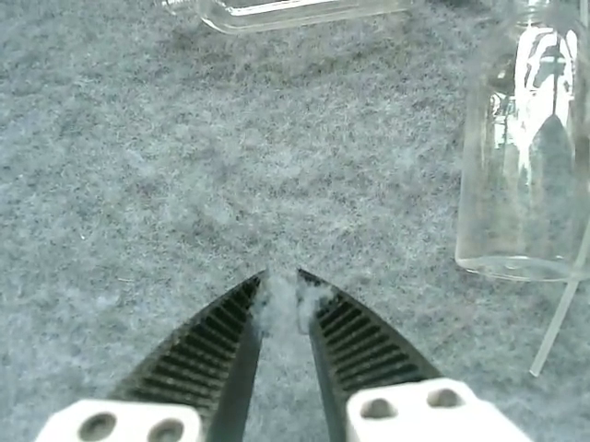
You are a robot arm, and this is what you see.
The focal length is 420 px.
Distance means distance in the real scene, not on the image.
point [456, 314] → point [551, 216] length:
2 inches
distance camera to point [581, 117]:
6 inches
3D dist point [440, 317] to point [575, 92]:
4 inches
